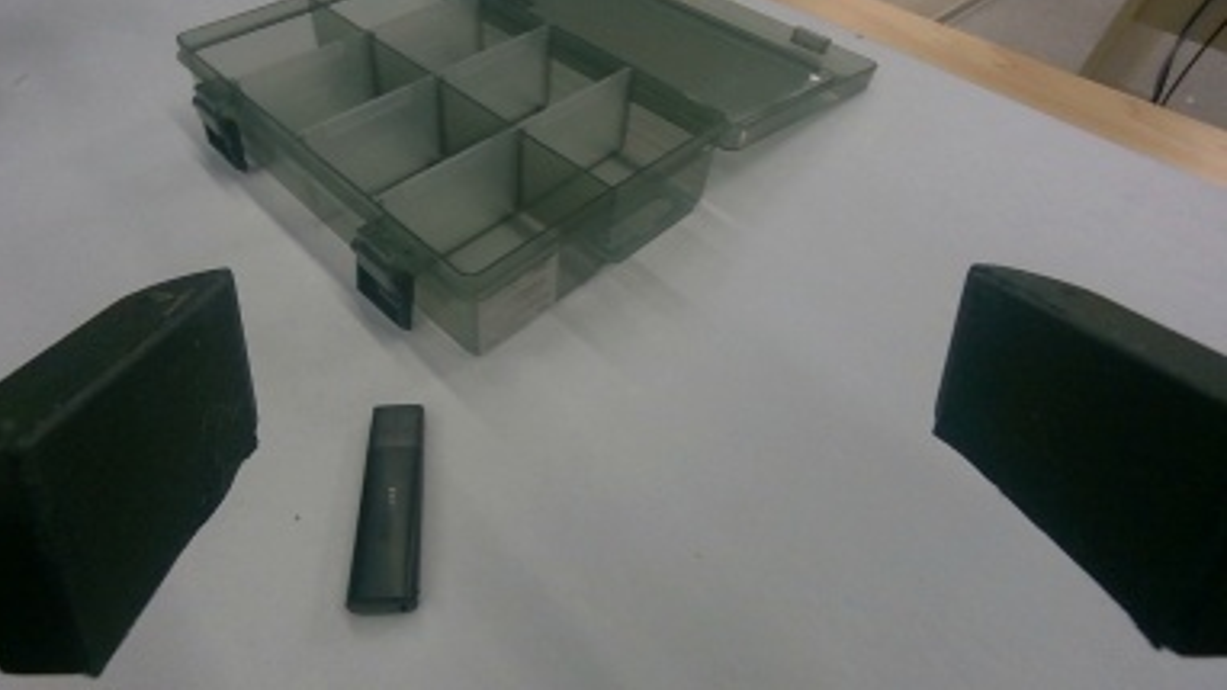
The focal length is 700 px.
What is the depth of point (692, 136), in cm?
28.1
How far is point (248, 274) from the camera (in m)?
0.260
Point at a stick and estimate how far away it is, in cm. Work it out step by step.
Pixel: (396, 505)
Opposite edges: (383, 612), (390, 406)
Size in the image = sqrt((390 - 383)^2 + (612 - 406)^2) = 206 px
Actual size: about 6.0 cm
Depth = focal length * actual size / size in the image = 700 * 6.0 / 206 = 20.4 cm
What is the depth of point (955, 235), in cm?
28.6
